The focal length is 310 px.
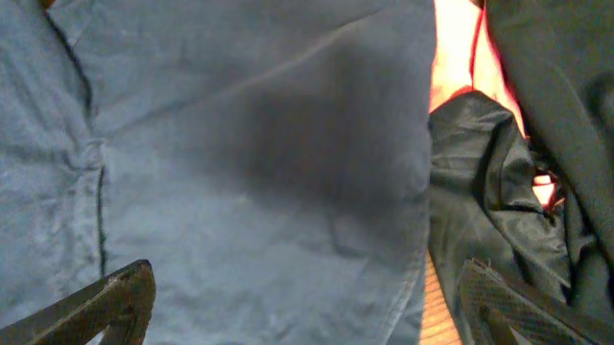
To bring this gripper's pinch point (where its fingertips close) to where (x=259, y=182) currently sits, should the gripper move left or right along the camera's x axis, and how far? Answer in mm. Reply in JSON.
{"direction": "left", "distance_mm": 34}

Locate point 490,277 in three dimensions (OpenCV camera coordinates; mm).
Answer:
(49, 28, 81)

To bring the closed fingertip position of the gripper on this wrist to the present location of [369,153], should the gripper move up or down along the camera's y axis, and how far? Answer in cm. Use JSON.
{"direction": "up", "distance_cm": 4.8}

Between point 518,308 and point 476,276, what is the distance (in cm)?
1.7

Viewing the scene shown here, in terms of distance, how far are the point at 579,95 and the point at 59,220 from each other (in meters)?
0.39

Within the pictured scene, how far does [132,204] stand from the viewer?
0.23m

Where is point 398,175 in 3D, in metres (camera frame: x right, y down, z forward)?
(0.070, 0.003, 0.232)

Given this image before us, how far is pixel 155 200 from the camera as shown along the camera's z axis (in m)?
0.23

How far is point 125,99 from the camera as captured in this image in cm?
24.8

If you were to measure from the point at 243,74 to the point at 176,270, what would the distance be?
0.523ft

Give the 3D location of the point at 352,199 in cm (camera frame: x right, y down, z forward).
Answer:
(3.6, 2.1, 23.3)

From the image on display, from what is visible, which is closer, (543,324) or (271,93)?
(543,324)

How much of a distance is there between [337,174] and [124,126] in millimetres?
171

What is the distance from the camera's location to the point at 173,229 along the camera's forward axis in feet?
0.77

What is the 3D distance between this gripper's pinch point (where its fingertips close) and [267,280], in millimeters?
143

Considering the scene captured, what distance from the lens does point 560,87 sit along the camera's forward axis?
8.74 inches

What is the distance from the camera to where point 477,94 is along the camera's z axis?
0.755 feet

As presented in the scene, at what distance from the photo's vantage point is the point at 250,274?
22.8 cm

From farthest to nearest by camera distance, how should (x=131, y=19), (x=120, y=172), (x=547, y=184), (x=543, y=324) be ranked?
(x=131, y=19), (x=120, y=172), (x=547, y=184), (x=543, y=324)

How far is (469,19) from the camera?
0.27m

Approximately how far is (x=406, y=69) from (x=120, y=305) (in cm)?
23.4

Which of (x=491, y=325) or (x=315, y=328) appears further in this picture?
(x=315, y=328)

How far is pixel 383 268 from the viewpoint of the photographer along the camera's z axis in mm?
227

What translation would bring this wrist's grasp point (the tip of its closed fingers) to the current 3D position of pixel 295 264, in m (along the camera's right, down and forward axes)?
(-0.007, 0.034, 0.133)

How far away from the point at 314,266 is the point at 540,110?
19.8 cm

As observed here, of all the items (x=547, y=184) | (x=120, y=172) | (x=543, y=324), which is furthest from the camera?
(x=120, y=172)

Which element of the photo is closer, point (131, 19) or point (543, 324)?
point (543, 324)
